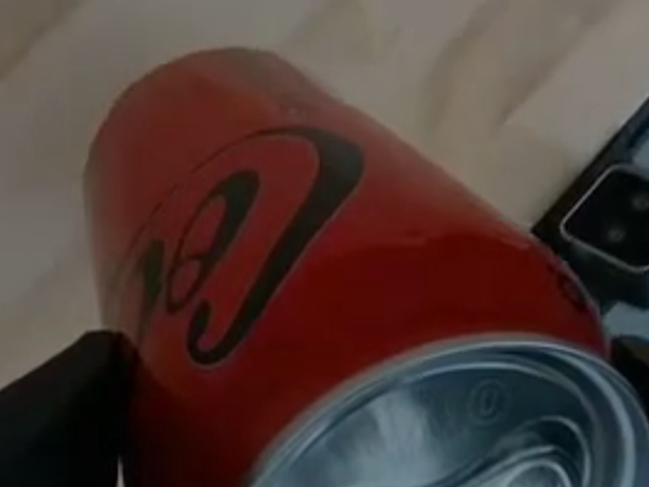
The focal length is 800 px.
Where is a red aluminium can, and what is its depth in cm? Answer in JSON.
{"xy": [306, 320], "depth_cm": 8.2}
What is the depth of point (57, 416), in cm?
7.8
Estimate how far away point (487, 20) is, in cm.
29.3
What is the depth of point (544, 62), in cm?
32.0
